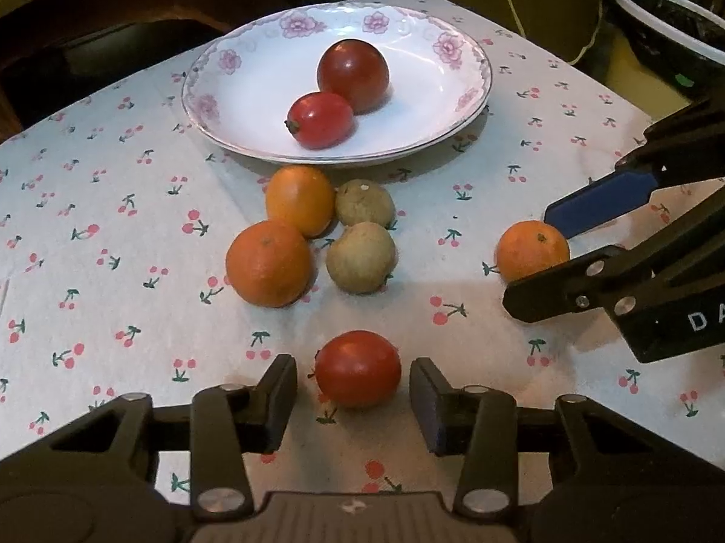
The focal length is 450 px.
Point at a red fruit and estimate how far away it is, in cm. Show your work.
Location: (358, 368)
Opposite edges: (316, 381), (399, 358)
Apparent size = sqrt((399 - 316)**2 + (381 - 358)**2) = 86 px
Real size ~ 2.9 cm
Depth = focal length * real size / apparent size = 450 * 2.9 / 86 = 15.2 cm
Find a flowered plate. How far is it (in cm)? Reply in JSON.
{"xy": [239, 84], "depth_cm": 27.2}
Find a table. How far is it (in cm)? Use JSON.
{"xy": [46, 235], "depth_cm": 21.8}
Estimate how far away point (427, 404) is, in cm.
11.8
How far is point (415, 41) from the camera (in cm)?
28.6
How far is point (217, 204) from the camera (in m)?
0.227
